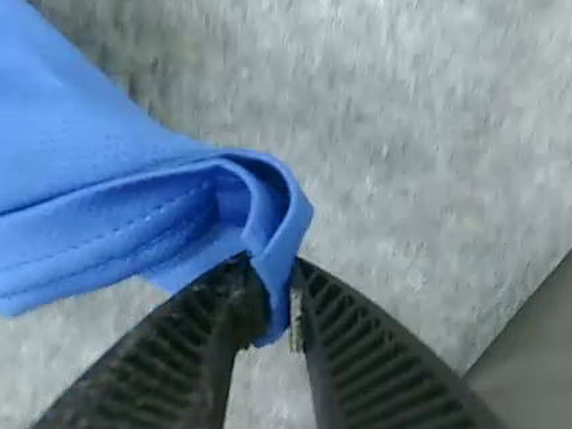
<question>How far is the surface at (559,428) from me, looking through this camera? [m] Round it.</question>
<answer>Looks like 0.22 meters.</answer>
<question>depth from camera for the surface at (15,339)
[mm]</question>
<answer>It's roughly 193 millimeters from the lens.</answer>
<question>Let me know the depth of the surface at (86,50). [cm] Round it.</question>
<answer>Approximately 19 centimeters.</answer>
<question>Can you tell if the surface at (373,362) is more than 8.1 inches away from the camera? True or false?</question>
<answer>false</answer>
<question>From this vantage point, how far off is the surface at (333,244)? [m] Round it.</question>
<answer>It's 0.21 meters away.</answer>
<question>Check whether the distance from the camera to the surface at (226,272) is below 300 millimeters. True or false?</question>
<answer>true</answer>
